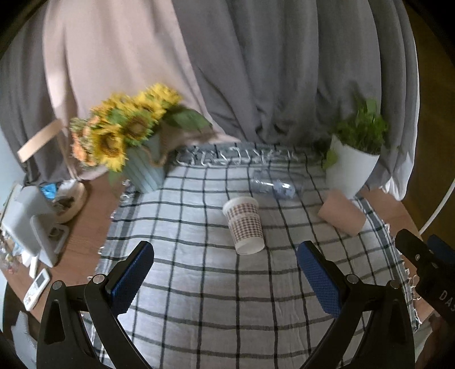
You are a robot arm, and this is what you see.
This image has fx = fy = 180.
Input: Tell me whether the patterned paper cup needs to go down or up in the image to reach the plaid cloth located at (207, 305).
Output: down
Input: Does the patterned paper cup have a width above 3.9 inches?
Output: nope
